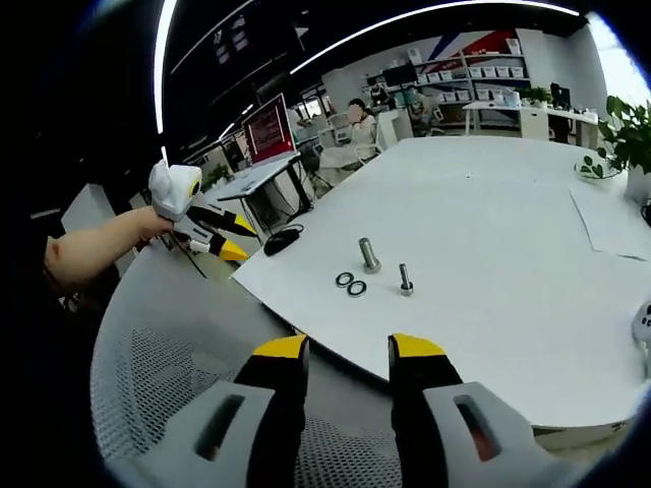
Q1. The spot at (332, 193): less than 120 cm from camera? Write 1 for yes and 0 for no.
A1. 1

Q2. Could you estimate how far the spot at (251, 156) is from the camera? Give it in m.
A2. About 0.913 m from the camera.

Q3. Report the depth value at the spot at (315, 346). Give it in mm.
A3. Approximately 314 mm.

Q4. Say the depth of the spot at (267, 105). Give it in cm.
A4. I'd say 69.4 cm.

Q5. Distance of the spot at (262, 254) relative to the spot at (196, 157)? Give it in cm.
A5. About 583.0 cm apart.

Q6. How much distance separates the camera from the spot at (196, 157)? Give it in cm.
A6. About 450.2 cm.

